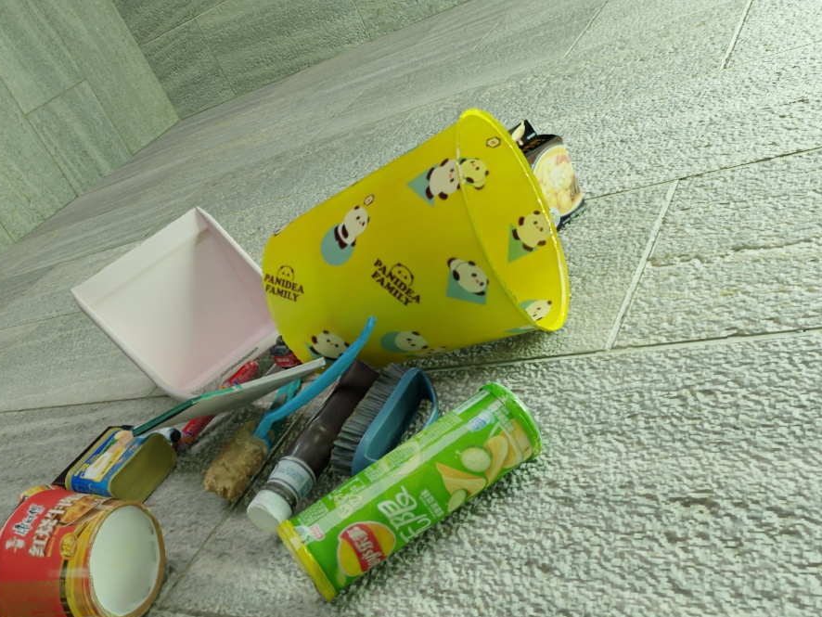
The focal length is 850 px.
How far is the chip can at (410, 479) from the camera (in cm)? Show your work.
Edge pixels: (297, 564), (525, 406)
True size across the line of sight ≈ 22.3 cm
Size in pixels = √((525 - 297)² + (564 - 406)²) = 277 px
Depth = focal length · true size / size in pixels = 850 · 22.3 / 277 = 68.4 cm
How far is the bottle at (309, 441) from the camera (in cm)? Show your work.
Edge pixels: (372, 367), (255, 525)
True size across the line of sight ≈ 18.8 cm
Size in pixels = √((372 - 255)² + (525 - 367)²) = 197 px
Depth = focal length · true size / size in pixels = 850 · 18.8 / 197 = 81.1 cm
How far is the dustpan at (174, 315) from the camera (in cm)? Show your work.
Edge pixels: (124, 353), (253, 260)
True size across the line of sight ≈ 20.8 cm
Size in pixels = √((253 - 124)² + (353 - 260)²) = 159 px
Depth = focal length · true size / size in pixels = 850 · 20.8 / 159 = 111.2 cm
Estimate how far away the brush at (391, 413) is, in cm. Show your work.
Edge pixels: (330, 460), (434, 389)
True size across the line of sight ≈ 11.8 cm
Size in pixels = √((434 - 330)² + (460 - 389)²) = 126 px
Depth = focal length · true size / size in pixels = 850 · 11.8 / 126 = 79.6 cm
